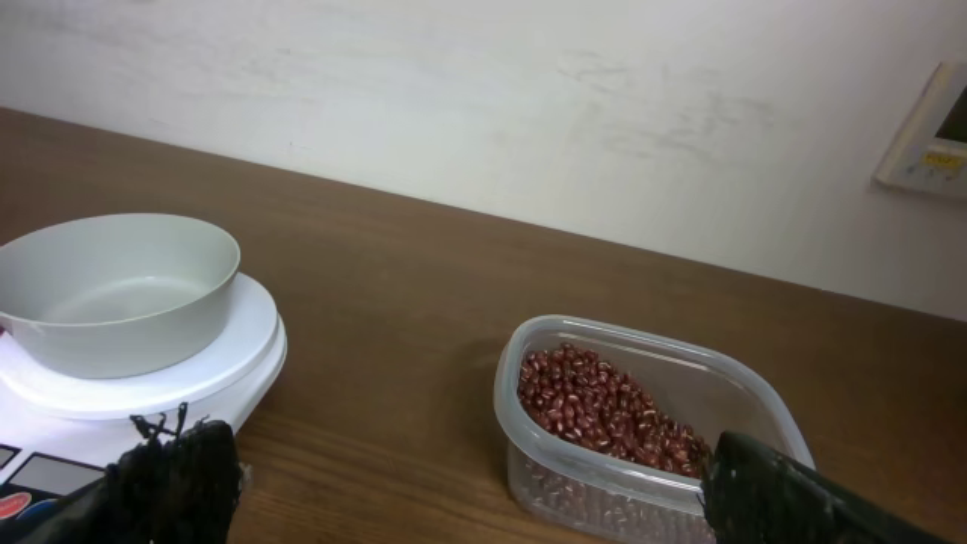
To line up with the bowl at [115, 280], the gripper must shift left.
The approach depth from the fingertips to the bowl at [115, 280] is about 21 cm.
Only counting the approach direction, the scale at [68, 432] is forward of the fingertip plane by 12 cm.
The TCP must translate sideways to align with the scale at [68, 432], by 21 cm to the left.
